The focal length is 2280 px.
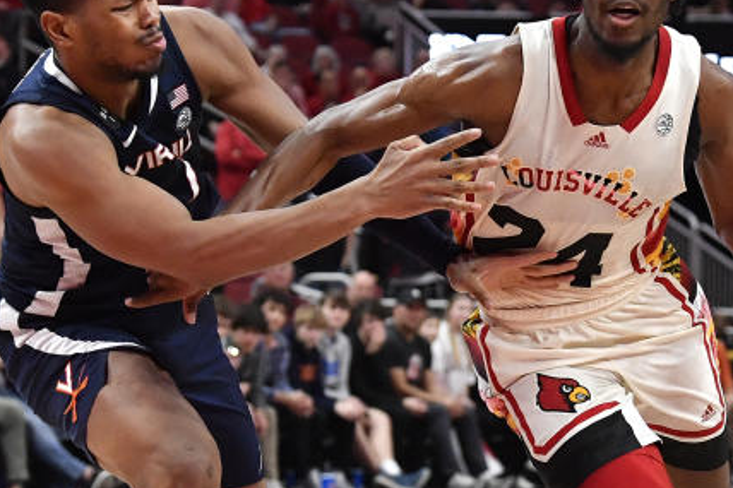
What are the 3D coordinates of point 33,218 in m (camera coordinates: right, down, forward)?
(-0.69, -0.05, 4.79)

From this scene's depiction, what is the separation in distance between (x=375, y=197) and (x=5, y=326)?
1.06 m

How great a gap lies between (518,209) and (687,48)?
1.75 ft

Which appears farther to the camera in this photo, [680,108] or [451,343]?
[451,343]

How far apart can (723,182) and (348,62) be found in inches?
599

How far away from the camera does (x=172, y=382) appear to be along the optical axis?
4817 mm

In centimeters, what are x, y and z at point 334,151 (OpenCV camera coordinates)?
(-7, -20, 496)

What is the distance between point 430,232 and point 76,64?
0.96m

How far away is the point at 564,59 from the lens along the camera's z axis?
503 cm

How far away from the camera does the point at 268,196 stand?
4779mm

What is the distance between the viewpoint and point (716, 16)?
21330 millimetres

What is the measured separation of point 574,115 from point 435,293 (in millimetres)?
13509

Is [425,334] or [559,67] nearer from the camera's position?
[559,67]

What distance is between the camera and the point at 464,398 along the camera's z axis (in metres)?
16.4

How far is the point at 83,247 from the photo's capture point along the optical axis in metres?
4.81

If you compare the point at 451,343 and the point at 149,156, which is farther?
the point at 451,343

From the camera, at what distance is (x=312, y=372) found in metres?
15.3

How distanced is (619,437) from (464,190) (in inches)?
28.6

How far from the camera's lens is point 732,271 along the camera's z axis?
19.9 meters

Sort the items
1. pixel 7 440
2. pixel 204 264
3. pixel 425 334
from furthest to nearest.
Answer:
1. pixel 425 334
2. pixel 7 440
3. pixel 204 264

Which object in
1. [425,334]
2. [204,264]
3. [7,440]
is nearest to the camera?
[204,264]

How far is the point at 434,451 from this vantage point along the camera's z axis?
16.2m

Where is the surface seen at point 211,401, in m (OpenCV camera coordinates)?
(-0.33, 0.34, 4.91)
